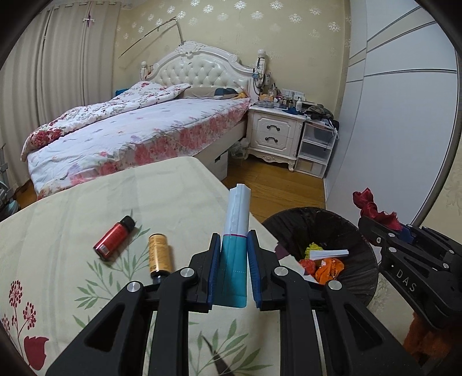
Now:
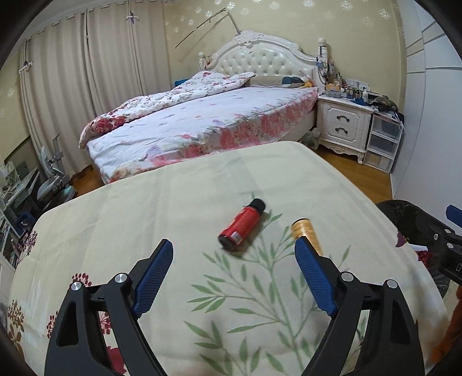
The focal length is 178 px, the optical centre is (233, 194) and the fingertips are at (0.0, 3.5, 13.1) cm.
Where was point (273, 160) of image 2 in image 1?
[160, 178]
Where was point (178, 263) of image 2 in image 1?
[72, 269]
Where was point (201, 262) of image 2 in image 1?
[85, 269]
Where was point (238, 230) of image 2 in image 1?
[106, 243]
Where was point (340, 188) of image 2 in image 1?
[216, 202]
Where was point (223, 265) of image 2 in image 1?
[98, 272]
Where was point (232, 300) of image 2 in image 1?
[101, 300]
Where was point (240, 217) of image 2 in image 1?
[110, 232]
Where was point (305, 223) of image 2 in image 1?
[157, 238]
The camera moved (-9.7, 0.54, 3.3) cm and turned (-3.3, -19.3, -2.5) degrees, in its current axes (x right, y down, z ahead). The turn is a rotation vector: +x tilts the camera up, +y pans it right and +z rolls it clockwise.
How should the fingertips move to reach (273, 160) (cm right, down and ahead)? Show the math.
Same point in image 1: (160, 178)
Lens distortion: too large to triangulate
Estimated depth ≈ 31.4 cm
Right of the camera ≈ 7.2 cm
Down from the camera ≈ -6.1 cm
From the fingertips = (right, down, depth) - fingertips = (7.2, -6.1, 31.4) - (0.0, 3.5, 13.1) = (7.2, -9.6, 18.3) cm
Between the fingers? no
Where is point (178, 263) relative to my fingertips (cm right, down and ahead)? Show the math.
Same point in image 1: (72, 269)
Lens distortion: too large to triangulate
Estimated depth ≈ 17.7 cm
Right of the camera ≈ -6.0 cm
Down from the camera ≈ 7.5 cm
From the fingertips = (right, down, depth) - fingertips = (-6.0, 7.5, 17.7) - (0.0, 3.5, 13.1) = (-6.0, 4.0, 4.6) cm
Between the fingers? no
